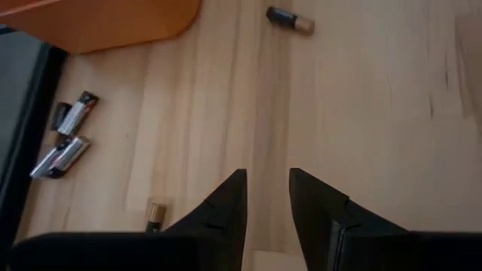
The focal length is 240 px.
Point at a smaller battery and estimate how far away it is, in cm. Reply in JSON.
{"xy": [74, 150], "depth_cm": 23.8}
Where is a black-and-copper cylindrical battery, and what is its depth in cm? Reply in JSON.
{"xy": [280, 16], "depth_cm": 20.0}
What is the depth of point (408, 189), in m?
0.148
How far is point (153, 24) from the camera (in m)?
0.219
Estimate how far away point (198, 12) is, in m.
0.244
